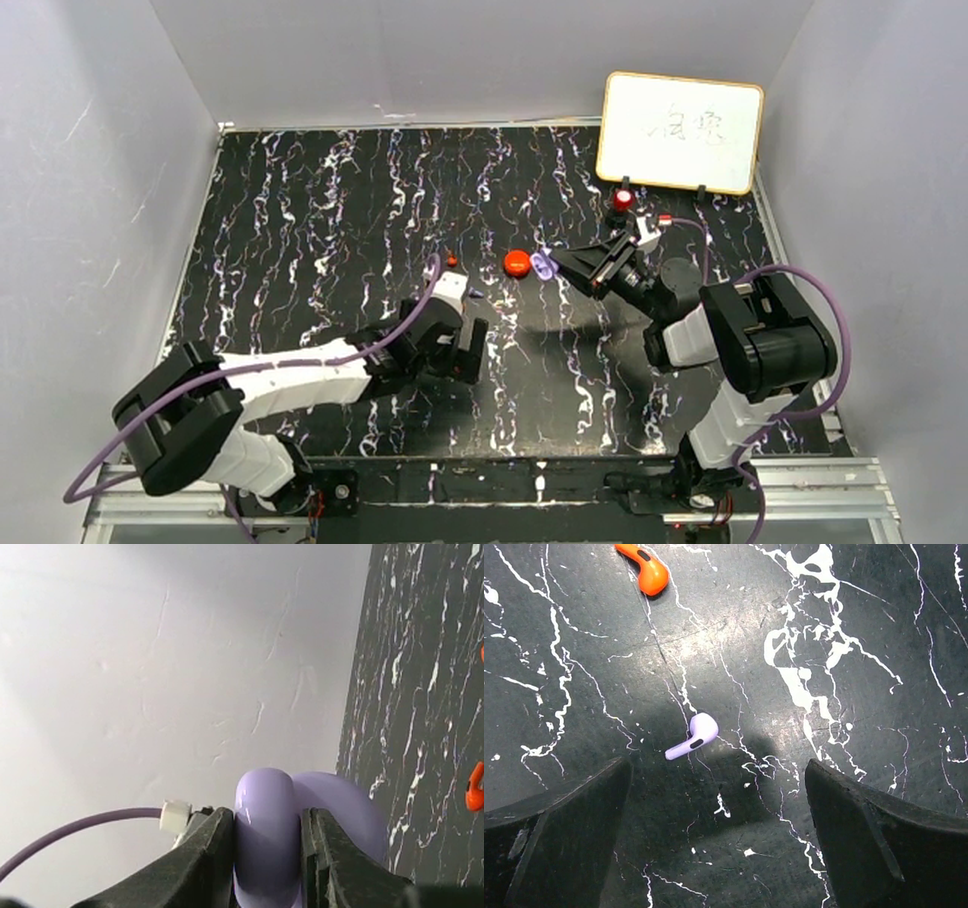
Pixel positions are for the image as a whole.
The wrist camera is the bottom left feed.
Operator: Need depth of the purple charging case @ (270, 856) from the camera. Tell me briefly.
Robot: Somewhere near 13.3 cm.
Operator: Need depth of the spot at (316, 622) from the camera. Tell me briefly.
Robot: Somewhere near 82.2 cm.
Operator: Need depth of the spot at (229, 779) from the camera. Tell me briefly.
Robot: Somewhere near 85.2 cm.
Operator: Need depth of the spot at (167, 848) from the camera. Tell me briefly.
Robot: Somewhere near 86.6 cm.
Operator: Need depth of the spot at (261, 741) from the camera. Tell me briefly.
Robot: Somewhere near 84.3 cm.
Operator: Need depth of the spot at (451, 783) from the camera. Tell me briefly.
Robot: Somewhere near 34.8 cm.
